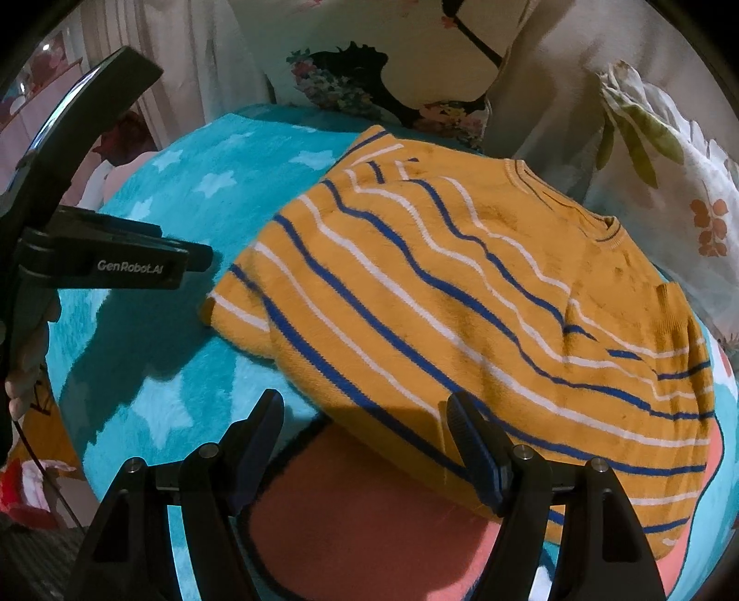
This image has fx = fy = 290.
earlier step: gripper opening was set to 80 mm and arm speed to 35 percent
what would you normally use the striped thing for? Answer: wearing to keep warm
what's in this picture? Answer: a mustard sweater with blue and white stripes lies on a teal star-patterned cover near some floral cushions, with black gripper parts in view.
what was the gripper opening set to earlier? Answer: it was set to 80 mm.
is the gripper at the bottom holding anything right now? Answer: no, nothing
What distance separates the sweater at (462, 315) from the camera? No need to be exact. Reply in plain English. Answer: The distance from the camera to the sweater at (462, 315) is 136 millimetres.
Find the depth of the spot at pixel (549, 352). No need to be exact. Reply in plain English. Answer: The z-distance from the camera to the spot at pixel (549, 352) is 134 millimetres.
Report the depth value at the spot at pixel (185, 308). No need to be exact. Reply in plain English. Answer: The spot at pixel (185, 308) is at a depth of 175 millimetres.
